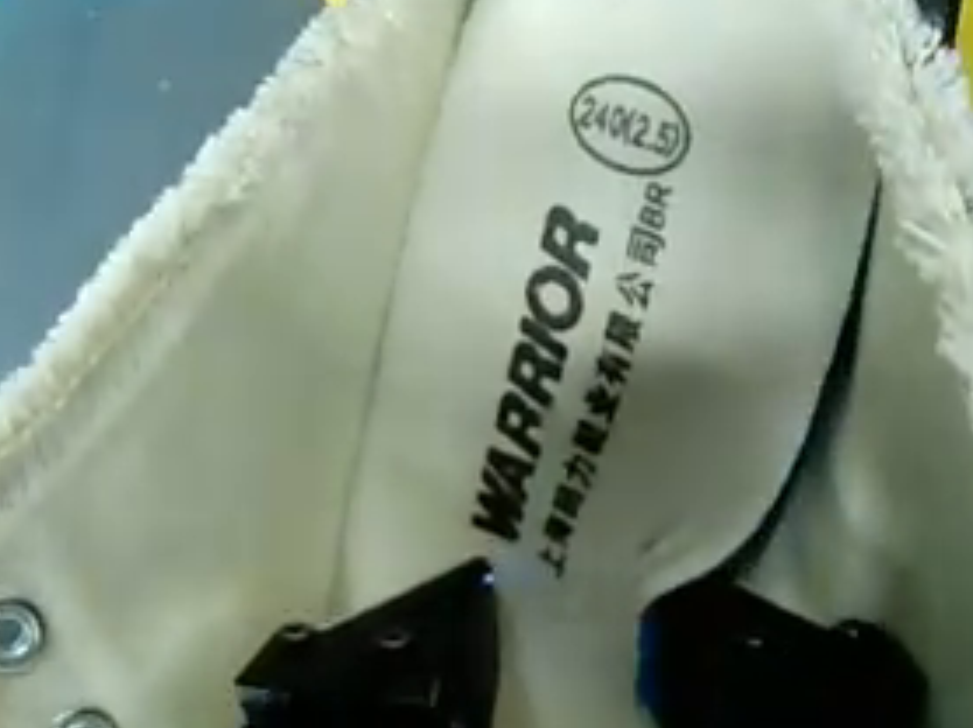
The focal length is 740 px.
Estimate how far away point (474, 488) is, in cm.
10.0
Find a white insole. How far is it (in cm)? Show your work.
Location: (638, 215)
Edge pixels: (387, 339), (797, 456)
Span in the image = √((797 − 387)² + (456 − 339)²) = 426 px
True span ≈ 5.6 cm
Distance = focal length × true span / span in the image = 740 × 5.6 / 426 = 9.7 cm
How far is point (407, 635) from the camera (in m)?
0.083
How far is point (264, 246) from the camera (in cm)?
7.5
